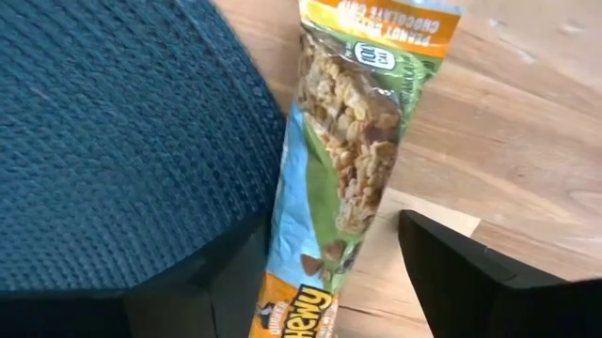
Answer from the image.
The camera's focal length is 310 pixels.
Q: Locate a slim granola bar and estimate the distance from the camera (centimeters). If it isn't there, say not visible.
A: (343, 161), 8.5 centimetres
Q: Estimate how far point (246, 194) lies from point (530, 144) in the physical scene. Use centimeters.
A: 9.6
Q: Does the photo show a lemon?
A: no
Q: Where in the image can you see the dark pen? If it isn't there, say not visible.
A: not visible
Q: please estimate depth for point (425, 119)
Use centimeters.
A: 9.7
